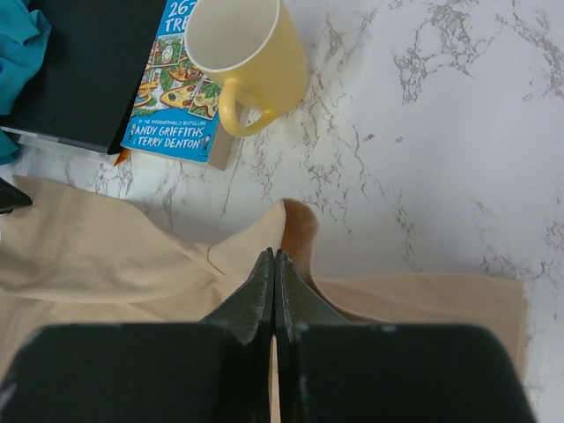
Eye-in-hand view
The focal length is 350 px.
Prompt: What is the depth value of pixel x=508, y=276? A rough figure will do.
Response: Approximately 25cm.

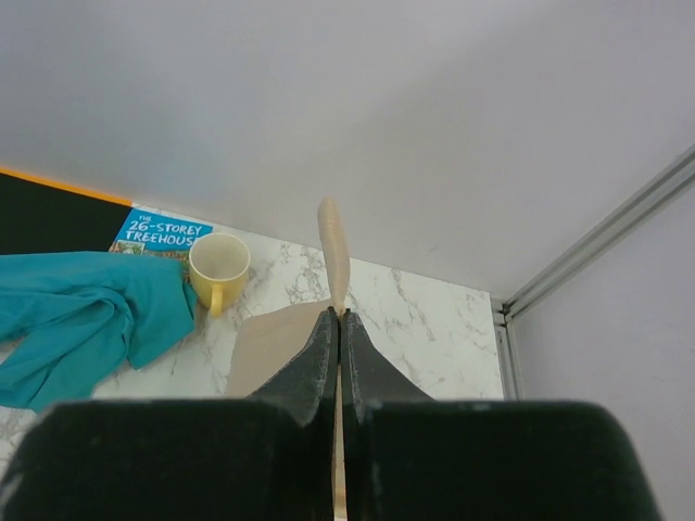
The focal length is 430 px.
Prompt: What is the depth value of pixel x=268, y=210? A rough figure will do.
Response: Approximately 69cm.

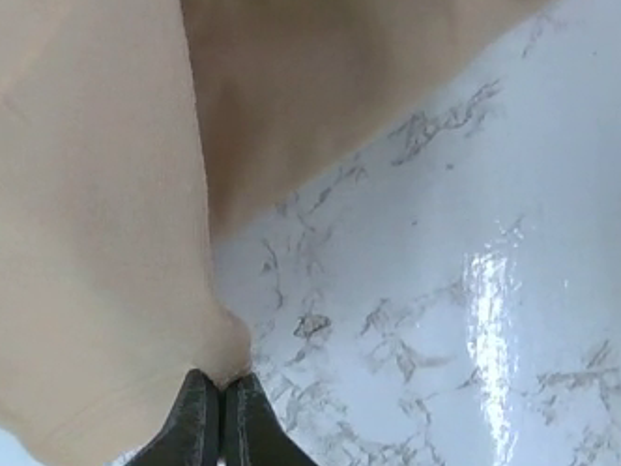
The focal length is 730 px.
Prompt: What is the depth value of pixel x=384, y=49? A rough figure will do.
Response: Approximately 23cm.

